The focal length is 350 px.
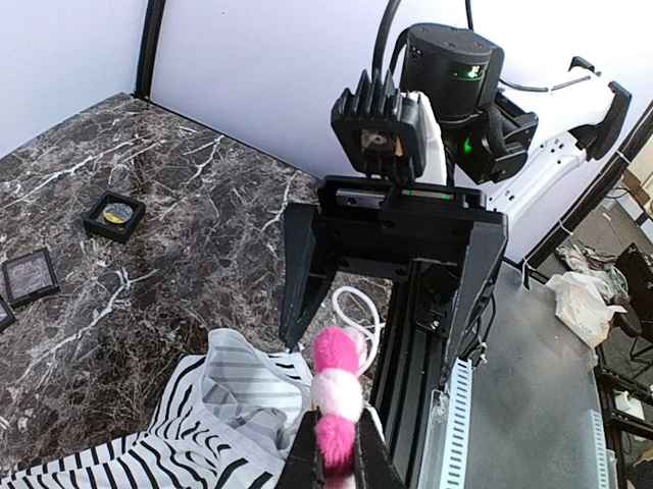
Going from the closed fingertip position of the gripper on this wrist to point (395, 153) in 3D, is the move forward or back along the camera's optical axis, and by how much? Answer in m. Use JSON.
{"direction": "forward", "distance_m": 0.063}

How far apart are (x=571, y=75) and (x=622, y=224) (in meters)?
4.572

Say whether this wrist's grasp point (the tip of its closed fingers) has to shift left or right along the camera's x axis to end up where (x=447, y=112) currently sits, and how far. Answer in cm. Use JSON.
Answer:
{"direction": "right", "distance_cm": 7.8}

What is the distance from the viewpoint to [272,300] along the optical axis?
1.484 ft

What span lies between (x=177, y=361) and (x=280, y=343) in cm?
12.6

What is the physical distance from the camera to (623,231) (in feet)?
10.408

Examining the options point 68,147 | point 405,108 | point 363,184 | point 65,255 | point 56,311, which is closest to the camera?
point 405,108

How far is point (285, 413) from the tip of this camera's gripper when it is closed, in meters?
0.270

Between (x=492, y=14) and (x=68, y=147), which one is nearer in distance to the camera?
(x=492, y=14)

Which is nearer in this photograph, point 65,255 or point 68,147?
point 65,255

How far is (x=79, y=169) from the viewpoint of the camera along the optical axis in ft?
1.545

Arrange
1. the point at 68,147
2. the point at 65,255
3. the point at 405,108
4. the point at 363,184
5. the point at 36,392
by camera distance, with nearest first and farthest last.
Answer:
the point at 405,108 < the point at 363,184 < the point at 36,392 < the point at 65,255 < the point at 68,147

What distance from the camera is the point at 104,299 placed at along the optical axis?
35.7 centimetres

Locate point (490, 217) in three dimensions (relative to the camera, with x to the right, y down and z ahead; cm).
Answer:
(8.7, -1.2, 16.9)

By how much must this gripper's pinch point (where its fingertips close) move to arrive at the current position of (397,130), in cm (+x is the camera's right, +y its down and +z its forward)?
(2.7, -9.9, 4.3)

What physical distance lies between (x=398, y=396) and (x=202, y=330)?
25.8 cm

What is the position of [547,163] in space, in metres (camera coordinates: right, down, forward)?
(0.303, -0.105, 0.399)

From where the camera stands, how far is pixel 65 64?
18.47 inches

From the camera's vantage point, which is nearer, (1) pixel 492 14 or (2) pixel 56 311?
(2) pixel 56 311

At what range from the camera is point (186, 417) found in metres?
0.291

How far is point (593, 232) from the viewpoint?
3389 millimetres

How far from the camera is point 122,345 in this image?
1.087ft

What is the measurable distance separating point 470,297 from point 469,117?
0.141 meters

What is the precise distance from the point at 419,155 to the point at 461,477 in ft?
1.356

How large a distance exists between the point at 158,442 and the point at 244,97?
0.648 m

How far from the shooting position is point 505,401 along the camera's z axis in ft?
1.499

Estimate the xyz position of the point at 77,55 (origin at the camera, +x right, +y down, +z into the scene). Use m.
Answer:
(-0.468, -0.353, 0.484)
